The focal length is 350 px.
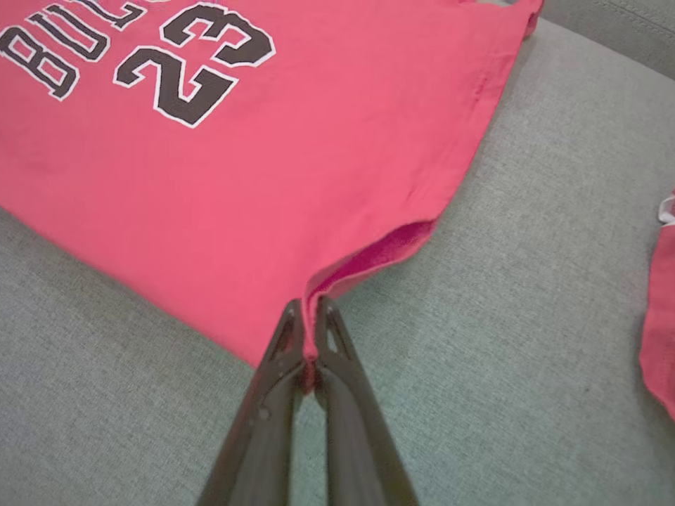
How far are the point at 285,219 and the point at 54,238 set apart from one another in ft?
0.375

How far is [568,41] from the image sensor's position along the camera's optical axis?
28.9 cm

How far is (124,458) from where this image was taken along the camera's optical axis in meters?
0.150

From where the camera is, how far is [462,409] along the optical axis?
164 millimetres

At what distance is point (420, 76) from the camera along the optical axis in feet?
0.737

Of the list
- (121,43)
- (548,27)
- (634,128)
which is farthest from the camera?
(548,27)

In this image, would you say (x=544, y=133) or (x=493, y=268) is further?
(x=544, y=133)

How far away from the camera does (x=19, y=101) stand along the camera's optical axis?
0.618 feet

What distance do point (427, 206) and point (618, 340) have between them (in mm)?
120

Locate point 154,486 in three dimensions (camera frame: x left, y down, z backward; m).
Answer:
(0.087, 0.111, -0.147)

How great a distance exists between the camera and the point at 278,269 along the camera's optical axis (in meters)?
0.162

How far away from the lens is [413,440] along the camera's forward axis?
0.520 feet

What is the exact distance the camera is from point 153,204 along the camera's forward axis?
6.71 inches

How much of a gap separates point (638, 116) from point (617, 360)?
17.8 centimetres

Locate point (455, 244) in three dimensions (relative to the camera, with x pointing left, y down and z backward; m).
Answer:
(-0.063, -0.004, -0.193)

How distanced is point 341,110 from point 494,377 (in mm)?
165

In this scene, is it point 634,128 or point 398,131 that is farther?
point 634,128
